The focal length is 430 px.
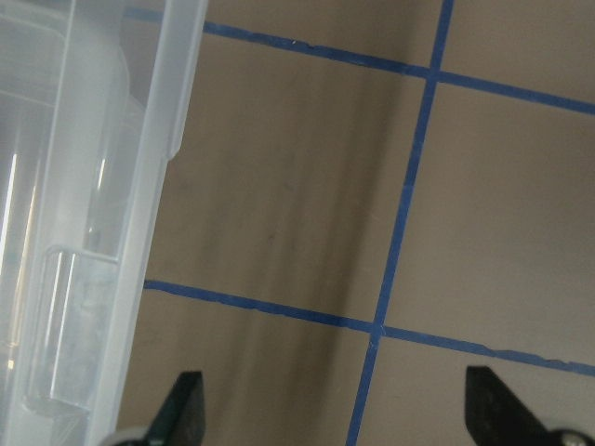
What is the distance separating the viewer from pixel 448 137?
0.39 meters

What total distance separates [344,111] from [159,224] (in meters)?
0.20

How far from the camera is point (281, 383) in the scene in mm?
409

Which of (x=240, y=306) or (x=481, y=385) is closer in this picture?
(x=481, y=385)

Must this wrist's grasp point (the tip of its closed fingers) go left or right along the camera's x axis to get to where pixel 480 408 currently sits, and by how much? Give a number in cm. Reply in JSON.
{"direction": "right", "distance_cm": 4.4}

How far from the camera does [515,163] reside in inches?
15.59

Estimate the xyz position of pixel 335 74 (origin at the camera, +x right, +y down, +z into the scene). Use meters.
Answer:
(0.032, -0.134, 0.389)

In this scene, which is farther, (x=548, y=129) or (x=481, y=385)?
(x=548, y=129)

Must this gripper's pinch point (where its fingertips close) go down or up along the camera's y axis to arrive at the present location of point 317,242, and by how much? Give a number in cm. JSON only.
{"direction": "up", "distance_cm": 3.9}

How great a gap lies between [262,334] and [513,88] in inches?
12.71

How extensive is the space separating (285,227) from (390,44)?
0.19 m

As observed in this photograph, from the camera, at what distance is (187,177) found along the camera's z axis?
39.5 centimetres

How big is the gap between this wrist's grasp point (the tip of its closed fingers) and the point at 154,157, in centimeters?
15.2

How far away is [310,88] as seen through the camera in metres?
0.39

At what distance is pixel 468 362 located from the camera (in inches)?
16.10

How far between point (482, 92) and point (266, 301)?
10.81 inches

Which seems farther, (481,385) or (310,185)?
(310,185)

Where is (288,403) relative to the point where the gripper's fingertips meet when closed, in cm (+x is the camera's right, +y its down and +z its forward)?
(-2.2, 11.4, 25.1)

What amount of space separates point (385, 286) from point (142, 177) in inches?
9.80

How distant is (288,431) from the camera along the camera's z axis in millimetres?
413

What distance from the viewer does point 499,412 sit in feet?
0.39

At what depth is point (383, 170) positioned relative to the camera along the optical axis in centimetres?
39.6

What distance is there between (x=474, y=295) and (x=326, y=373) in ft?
0.52

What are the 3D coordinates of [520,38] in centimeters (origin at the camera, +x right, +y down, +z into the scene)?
(19.9, -16.7, 38.9)

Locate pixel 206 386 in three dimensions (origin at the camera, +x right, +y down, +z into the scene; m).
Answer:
(-0.087, 0.154, 0.409)
